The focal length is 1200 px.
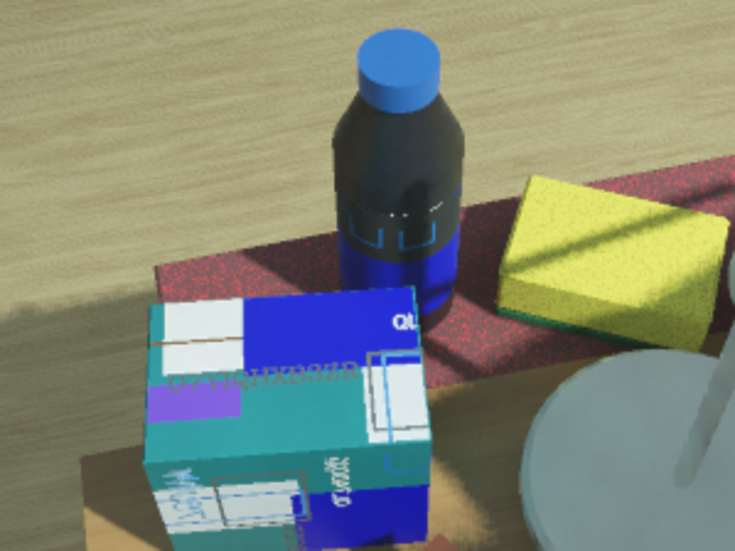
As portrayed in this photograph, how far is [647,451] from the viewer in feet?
1.57

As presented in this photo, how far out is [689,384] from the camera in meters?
0.49

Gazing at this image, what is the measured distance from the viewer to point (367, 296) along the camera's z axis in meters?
0.44

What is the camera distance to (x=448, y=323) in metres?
0.54

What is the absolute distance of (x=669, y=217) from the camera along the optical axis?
1.719 feet

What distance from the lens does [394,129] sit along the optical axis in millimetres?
438

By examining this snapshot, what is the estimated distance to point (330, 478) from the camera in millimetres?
420

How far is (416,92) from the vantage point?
425 millimetres

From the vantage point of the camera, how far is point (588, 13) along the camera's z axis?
162.0 centimetres
